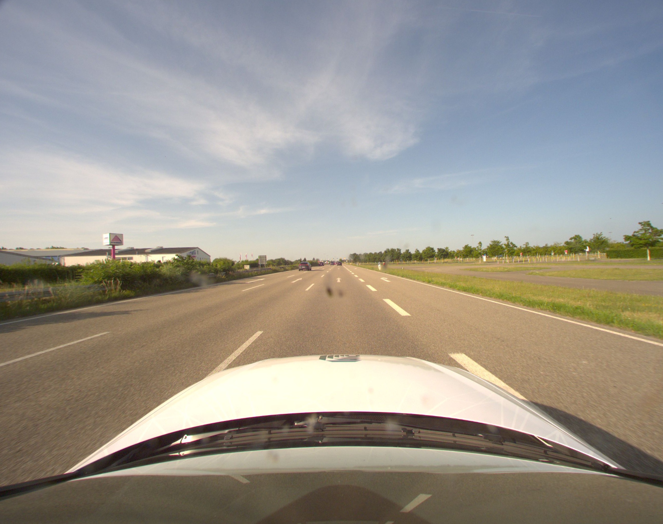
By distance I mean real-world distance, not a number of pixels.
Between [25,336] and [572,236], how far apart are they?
2728 inches

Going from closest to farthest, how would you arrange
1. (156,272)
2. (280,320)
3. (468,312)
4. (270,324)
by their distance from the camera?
1. (270,324)
2. (280,320)
3. (468,312)
4. (156,272)

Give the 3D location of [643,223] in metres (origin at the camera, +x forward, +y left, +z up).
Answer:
(39.38, -48.87, 5.78)

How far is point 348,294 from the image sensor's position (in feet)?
37.6

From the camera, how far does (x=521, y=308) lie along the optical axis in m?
7.65

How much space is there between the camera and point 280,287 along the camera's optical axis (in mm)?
15179

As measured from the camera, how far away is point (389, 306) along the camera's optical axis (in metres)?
8.20

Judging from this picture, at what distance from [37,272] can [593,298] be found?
45080 mm

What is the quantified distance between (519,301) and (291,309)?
770 centimetres

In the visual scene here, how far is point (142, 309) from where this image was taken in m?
8.43

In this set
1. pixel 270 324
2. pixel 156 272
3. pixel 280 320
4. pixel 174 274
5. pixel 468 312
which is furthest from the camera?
pixel 174 274

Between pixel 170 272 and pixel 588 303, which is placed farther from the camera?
pixel 170 272

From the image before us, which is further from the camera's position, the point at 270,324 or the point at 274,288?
the point at 274,288

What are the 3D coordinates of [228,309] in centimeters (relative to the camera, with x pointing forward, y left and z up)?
(807, 349, -158)

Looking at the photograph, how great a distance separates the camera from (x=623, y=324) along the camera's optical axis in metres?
5.48

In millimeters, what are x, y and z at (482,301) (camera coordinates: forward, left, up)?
(9053, -5351, -1474)

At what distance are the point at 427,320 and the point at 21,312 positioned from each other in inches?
463

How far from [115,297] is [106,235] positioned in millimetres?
46852

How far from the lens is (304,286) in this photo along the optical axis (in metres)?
15.7

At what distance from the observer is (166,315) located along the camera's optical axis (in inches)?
289

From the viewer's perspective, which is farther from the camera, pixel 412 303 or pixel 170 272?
pixel 170 272

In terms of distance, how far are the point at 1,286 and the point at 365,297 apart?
12037 millimetres

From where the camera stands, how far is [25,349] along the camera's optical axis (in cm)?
451
